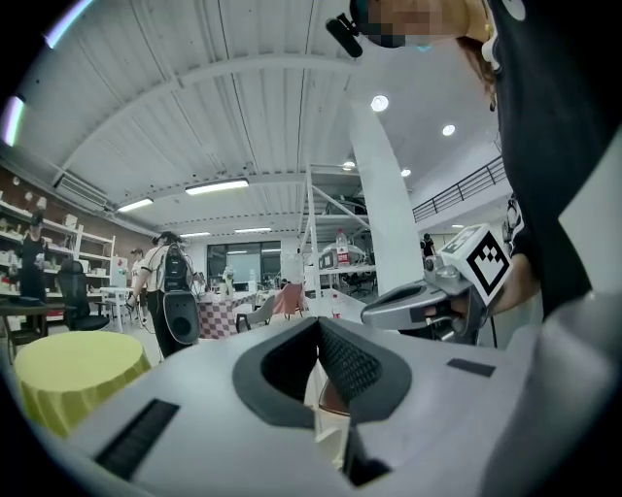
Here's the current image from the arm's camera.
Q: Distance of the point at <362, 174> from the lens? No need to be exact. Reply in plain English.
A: Seen from the camera, the point at <362, 174> lies at a depth of 115 cm.
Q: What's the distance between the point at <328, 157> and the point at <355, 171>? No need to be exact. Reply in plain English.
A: The distance separating the point at <328, 157> and the point at <355, 171> is roughly 138 cm.
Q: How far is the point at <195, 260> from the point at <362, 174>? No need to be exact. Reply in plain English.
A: The point at <195, 260> and the point at <362, 174> are 596 cm apart.
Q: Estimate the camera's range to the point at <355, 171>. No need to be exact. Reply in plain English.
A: From the look of it, the point at <355, 171> is 128 cm from the camera.
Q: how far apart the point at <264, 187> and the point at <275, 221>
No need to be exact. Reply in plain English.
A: The point at <264, 187> and the point at <275, 221> are 168 cm apart.
